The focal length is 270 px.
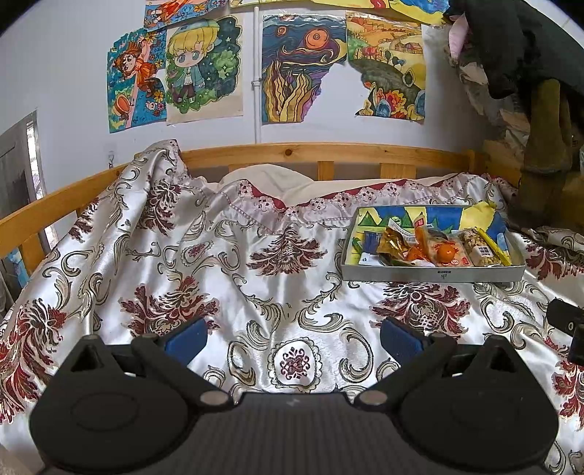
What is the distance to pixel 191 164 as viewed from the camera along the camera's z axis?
0.74 metres

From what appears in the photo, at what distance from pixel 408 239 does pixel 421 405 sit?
48.1 centimetres

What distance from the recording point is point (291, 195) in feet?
2.35

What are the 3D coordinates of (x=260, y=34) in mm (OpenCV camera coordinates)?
(-105, -669, 620)

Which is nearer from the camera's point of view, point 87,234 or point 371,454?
point 371,454

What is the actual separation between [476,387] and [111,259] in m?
0.38

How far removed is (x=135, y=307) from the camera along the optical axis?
31.1cm

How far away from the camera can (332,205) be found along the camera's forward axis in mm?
681

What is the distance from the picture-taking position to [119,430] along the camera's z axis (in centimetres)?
4.0

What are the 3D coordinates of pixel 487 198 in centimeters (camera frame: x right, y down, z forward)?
(49.4, -14.1, 55.8)

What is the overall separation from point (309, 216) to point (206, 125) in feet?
1.46

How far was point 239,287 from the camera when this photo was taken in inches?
17.46

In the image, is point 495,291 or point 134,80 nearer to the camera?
point 495,291

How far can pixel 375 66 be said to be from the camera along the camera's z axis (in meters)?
0.67

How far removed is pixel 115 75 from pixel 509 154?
1.31 meters

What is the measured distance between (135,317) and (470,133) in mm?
1053

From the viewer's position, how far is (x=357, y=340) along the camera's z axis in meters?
0.33

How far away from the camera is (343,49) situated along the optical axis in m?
0.65

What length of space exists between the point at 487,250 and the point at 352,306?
28.5 centimetres

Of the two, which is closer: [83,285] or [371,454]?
[371,454]

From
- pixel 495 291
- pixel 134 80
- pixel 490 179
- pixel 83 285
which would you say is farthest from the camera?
pixel 134 80

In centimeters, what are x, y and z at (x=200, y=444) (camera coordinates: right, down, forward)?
(-1.9, 3.9, 4.3)

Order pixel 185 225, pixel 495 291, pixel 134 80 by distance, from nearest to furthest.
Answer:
pixel 495 291 → pixel 185 225 → pixel 134 80
